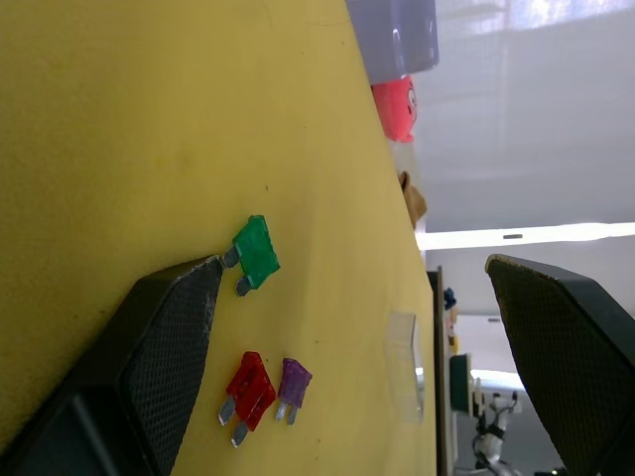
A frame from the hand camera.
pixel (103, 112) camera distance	7.6 centimeters.
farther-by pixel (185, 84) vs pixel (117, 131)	2.1 centimeters.
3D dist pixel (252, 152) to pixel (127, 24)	5.4 centimeters.
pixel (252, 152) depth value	13.0 centimeters.
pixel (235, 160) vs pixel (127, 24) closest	Pixel (127, 24).
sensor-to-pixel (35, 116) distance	6.3 centimeters.
